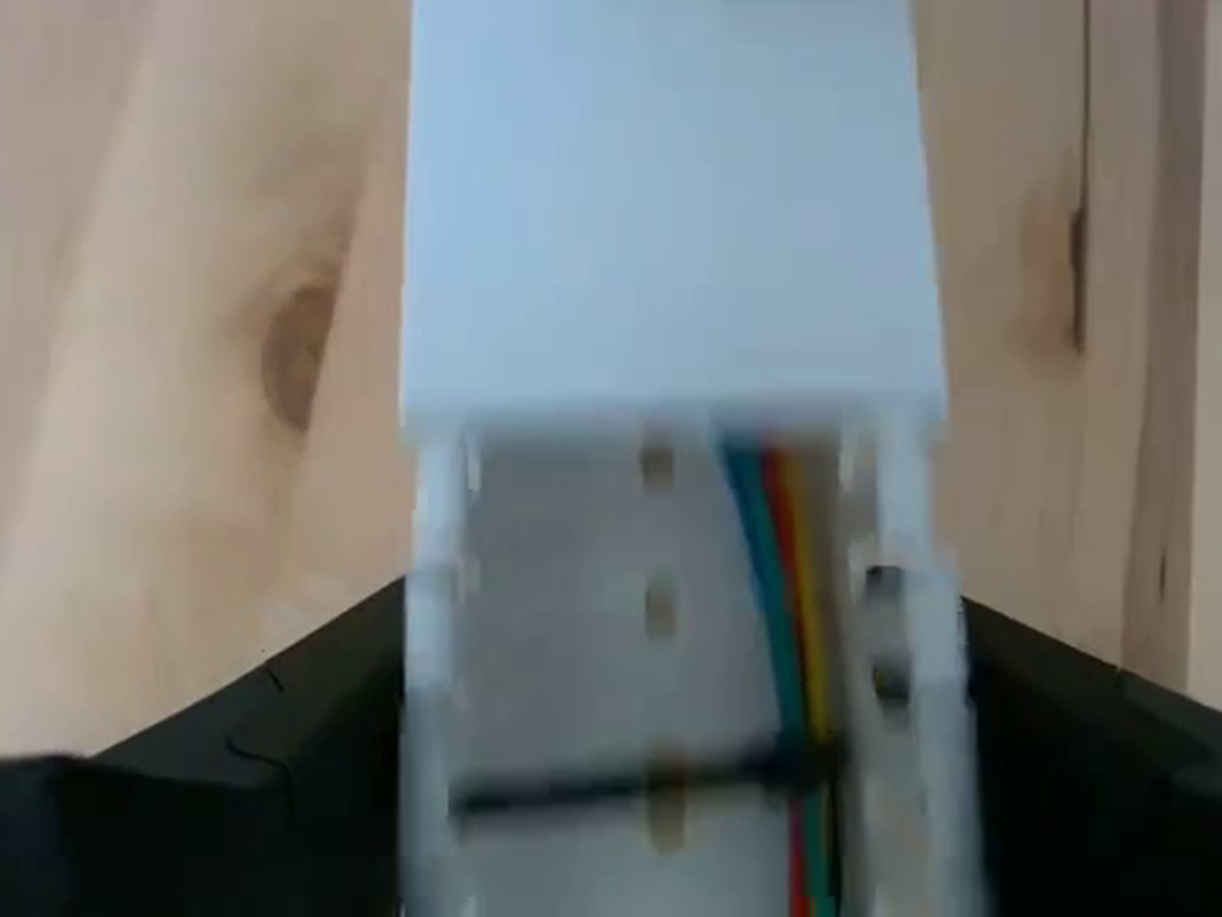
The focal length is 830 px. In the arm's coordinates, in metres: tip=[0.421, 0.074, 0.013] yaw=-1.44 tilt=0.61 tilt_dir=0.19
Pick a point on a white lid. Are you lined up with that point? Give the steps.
White lid: pixel (665, 207)
Where the gripper would land if it went straight down: (673, 609)
Offset right in the image ~ -0.002 m
Offset up in the image ~ 0.034 m
Image right, in the arm's axes = (cos(yaw), sin(yaw)) = (cos(-1.44), sin(-1.44)) = (0.130, -0.991)
Image up, in the arm's axes = (-sin(yaw), cos(yaw)) = (0.991, 0.130)
Move = offset right * image right + offset up * image up = -0.002 * (0.130, -0.991) + 0.034 * (0.991, 0.130) = (0.033, 0.006) m
Goal = tip + move = (0.421, 0.074) + (0.033, 0.006) = (0.454, 0.080) m
Length of the move = sqrt(0.033**2 + 0.006**2) = 0.034 m
Lined up (within 0.02 m)? 0.034 >= 0.02, so no
